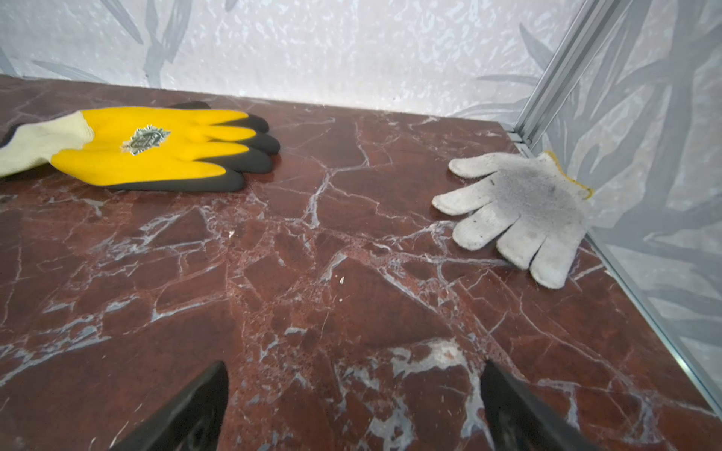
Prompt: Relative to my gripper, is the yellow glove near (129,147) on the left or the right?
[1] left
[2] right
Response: 1

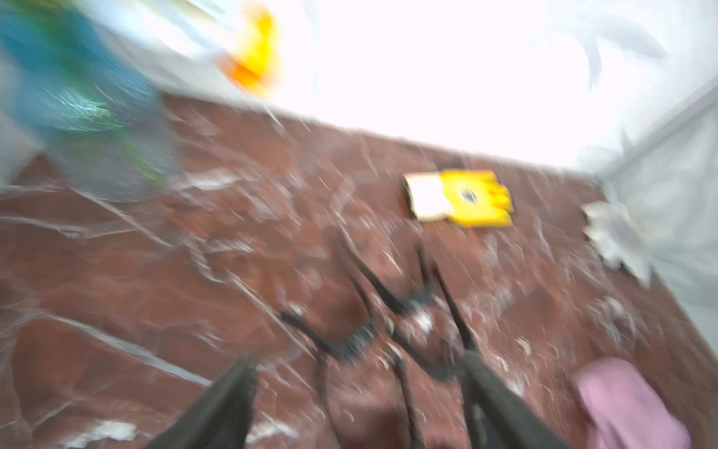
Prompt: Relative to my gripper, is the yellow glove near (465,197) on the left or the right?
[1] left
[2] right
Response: 2

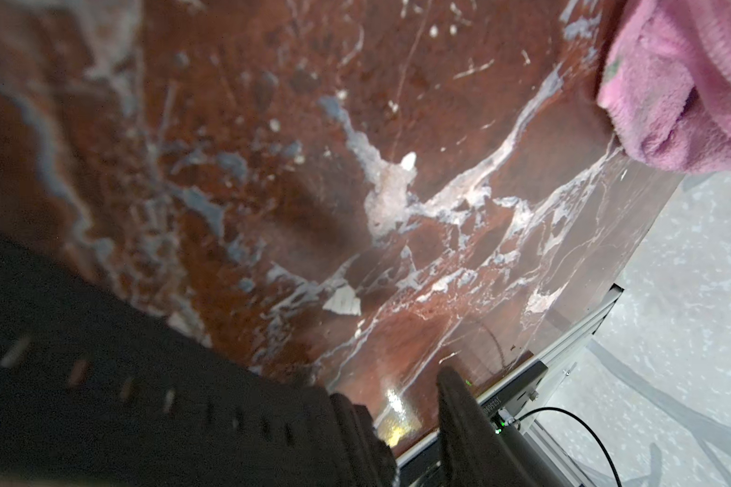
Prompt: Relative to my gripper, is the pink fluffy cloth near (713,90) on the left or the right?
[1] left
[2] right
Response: 2

